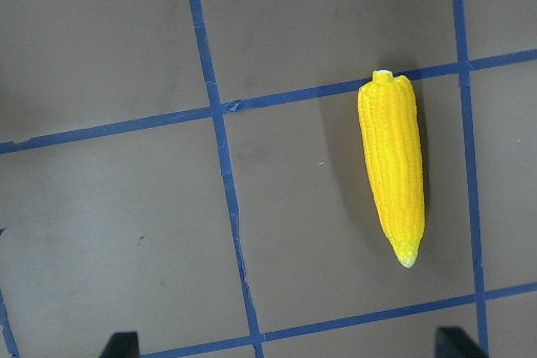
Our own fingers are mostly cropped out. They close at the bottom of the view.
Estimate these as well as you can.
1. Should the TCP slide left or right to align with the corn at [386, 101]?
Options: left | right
right
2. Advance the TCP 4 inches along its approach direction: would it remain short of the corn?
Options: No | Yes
Yes
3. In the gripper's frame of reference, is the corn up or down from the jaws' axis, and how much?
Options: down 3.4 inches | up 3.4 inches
up 3.4 inches
